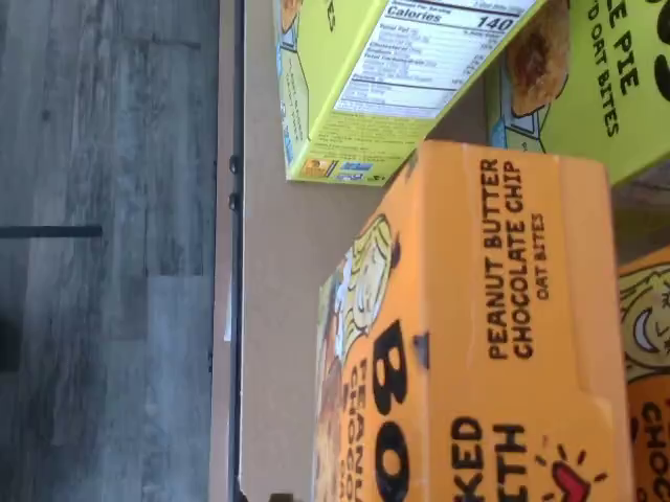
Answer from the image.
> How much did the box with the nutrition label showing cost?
I can't tell its price from the photo.
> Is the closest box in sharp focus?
No, it's slightly blurry.
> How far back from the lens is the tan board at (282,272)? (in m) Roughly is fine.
0.29
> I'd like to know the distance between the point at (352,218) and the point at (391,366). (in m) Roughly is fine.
0.16
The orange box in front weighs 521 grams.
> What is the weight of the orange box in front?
The orange box in front weighs 521 grams.
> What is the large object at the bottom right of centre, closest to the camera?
It is an orange box of peanut butter chocolate chip oat bites.
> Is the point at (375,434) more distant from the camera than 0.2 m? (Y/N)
N
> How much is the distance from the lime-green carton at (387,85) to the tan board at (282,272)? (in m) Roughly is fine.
0.10
